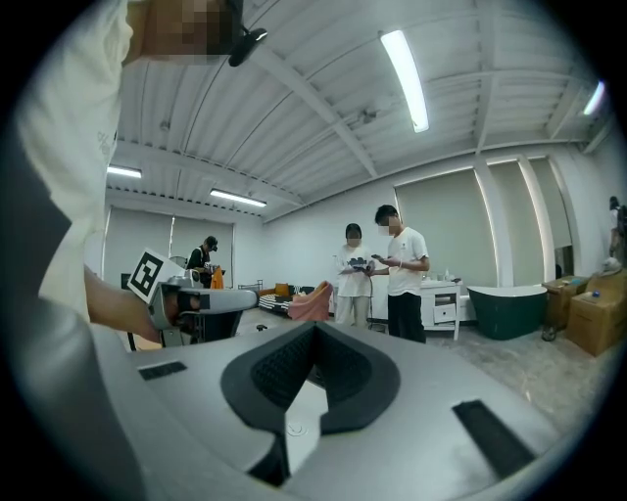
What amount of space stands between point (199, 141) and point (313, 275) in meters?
3.573

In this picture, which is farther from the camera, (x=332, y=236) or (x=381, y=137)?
(x=332, y=236)

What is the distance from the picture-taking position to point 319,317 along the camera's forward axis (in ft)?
7.248

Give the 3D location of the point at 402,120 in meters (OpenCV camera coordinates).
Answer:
(1.217, -1.749, 1.479)

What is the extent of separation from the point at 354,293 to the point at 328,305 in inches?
30.21

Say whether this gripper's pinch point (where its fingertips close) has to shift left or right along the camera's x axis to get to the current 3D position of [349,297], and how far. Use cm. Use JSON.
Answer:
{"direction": "right", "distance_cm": 44.3}

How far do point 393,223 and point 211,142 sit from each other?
2668mm

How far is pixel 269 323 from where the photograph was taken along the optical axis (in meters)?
2.690

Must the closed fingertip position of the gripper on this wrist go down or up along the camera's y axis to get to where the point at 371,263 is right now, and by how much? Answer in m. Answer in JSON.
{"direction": "down", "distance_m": 0.153}

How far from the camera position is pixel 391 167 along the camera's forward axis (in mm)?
2401

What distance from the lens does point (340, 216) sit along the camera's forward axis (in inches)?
132.96

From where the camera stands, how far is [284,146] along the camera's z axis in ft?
6.585

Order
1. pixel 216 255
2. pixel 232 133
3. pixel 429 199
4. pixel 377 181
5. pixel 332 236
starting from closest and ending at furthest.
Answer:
pixel 232 133
pixel 429 199
pixel 377 181
pixel 332 236
pixel 216 255

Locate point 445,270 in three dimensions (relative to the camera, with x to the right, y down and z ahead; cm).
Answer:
(225.9, 42.2, 202.4)

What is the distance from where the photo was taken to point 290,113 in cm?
144.2

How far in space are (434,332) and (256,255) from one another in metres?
5.068

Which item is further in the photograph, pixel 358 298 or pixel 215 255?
pixel 215 255

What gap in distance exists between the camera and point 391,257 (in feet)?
4.459

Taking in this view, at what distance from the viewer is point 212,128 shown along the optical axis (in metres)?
1.406

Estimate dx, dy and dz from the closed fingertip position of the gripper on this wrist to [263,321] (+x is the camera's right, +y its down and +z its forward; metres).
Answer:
(-1.072, 1.525, 2.671)

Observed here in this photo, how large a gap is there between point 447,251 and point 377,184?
1912 millimetres

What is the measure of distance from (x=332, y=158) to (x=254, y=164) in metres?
1.420

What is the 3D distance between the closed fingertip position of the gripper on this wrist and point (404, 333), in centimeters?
146.1

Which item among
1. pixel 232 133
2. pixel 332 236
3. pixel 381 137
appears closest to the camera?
pixel 232 133

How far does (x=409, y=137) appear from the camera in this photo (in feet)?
5.782

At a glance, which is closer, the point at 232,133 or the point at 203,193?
the point at 232,133

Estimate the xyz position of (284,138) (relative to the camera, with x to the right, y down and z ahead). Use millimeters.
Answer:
(-442, -1591, 1852)
